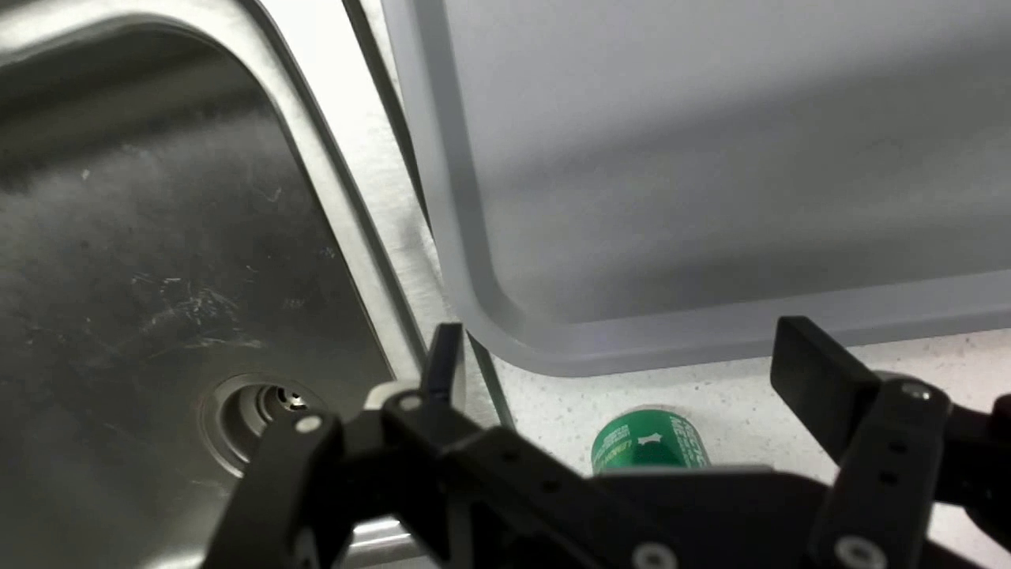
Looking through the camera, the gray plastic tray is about 24.6 centimeters away.
